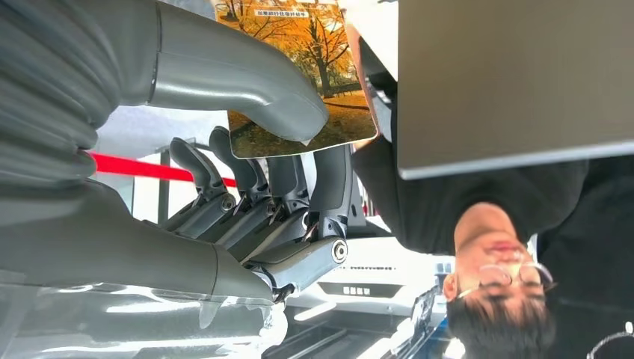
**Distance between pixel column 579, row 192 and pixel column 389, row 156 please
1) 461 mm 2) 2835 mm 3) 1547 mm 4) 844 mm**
1) 461 mm

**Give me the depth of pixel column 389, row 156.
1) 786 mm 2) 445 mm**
1) 786 mm

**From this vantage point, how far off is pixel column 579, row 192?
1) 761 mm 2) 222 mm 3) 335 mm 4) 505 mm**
1) 761 mm

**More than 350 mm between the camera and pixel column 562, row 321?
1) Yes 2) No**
1) Yes

